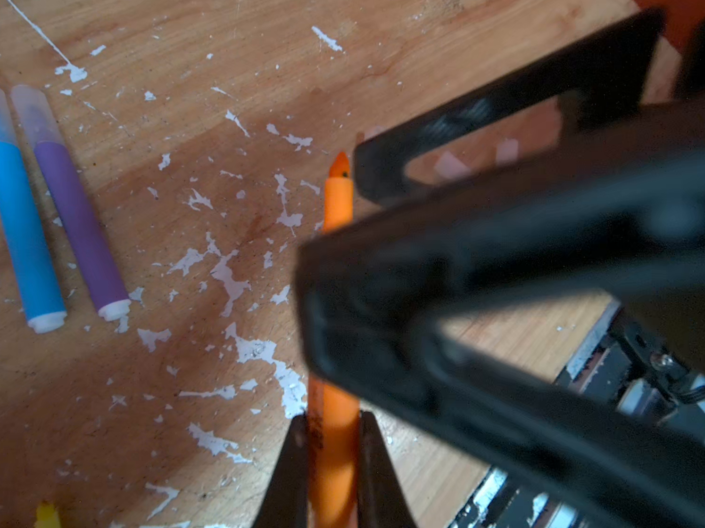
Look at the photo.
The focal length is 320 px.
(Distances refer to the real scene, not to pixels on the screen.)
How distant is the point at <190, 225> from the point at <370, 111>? 6.0 inches
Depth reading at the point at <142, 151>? 7.3 inches
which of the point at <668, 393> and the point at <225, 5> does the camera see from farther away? the point at <668, 393>
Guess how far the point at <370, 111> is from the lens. 9.5 inches
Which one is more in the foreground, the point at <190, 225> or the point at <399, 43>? the point at <190, 225>
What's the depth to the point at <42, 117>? 6.4 inches
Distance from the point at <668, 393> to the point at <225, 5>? 17.0 inches
